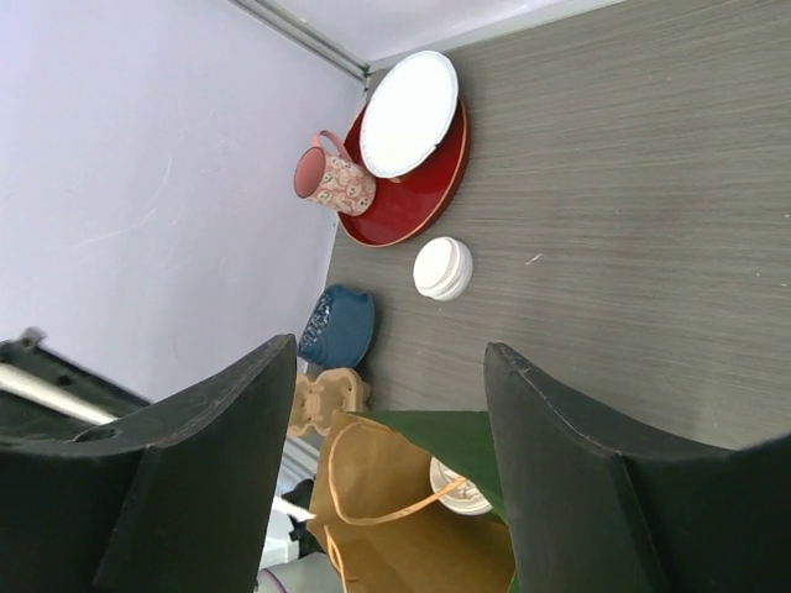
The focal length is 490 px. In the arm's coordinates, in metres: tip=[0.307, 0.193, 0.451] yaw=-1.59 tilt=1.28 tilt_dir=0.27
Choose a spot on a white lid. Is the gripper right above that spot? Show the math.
White lid: at (465, 500)
Going straight down, the gripper lands at: (720, 411)
Offset right in the image ≈ -0.196 m
Offset up in the image ≈ -0.082 m
Image right, in the arm's axes = (cos(yaw), sin(yaw)) = (cos(-1.59), sin(-1.59)) = (-0.019, -1.000)
Image up, in the arm's axes = (-sin(yaw), cos(yaw)) = (1.000, -0.019)
Move = offset right × image right + offset up × image up = -0.196 × (-0.019, -1.000) + (-0.082) × (1.000, -0.019) = (-0.078, 0.198) m
New position = tip + move = (0.307, 0.193) + (-0.078, 0.198) = (0.229, 0.391) m
Length of the move = √((-0.078)² + 0.198²) = 0.213 m
Lined up (within 0.02 m)? 0.213 ≥ 0.02, so no
